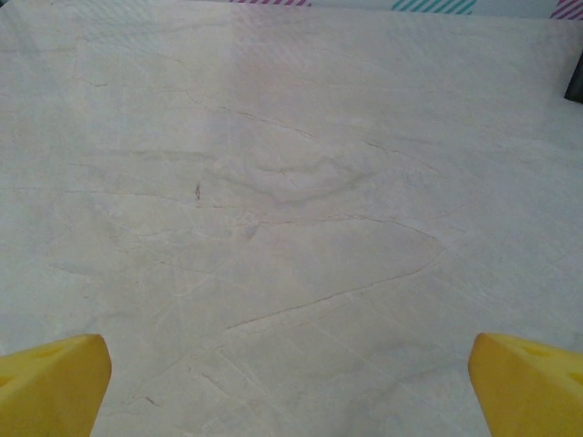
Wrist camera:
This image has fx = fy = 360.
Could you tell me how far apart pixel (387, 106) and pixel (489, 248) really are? Roughly 12.8 centimetres in a straight line.
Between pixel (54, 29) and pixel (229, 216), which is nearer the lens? Pixel (229, 216) is closest.
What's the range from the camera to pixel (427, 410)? 14.1 centimetres.
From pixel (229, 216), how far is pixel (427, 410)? Approximately 13.0 centimetres.
